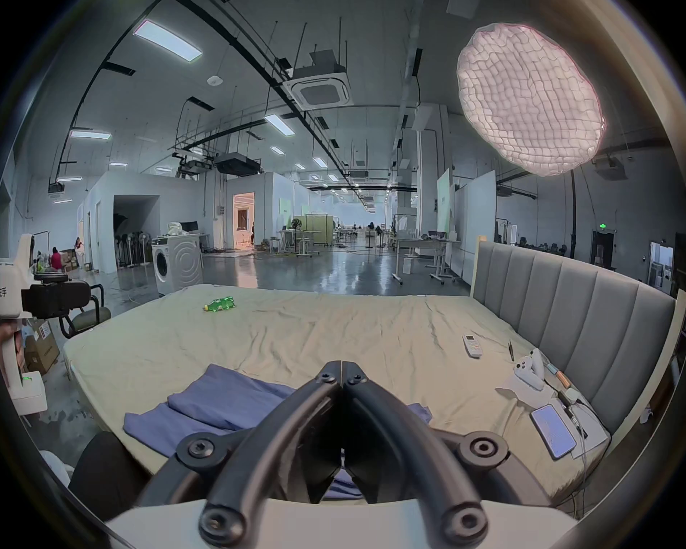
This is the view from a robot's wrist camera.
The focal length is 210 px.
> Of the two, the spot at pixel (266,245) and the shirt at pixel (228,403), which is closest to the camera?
shirt at pixel (228,403)
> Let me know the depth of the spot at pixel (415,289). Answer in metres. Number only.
2.97
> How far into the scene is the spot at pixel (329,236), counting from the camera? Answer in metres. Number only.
7.16
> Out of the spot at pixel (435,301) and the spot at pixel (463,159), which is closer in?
spot at pixel (435,301)
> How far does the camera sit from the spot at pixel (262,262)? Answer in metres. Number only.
5.23
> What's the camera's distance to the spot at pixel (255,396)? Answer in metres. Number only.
0.41
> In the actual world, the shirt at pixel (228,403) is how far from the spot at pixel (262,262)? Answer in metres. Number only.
5.26
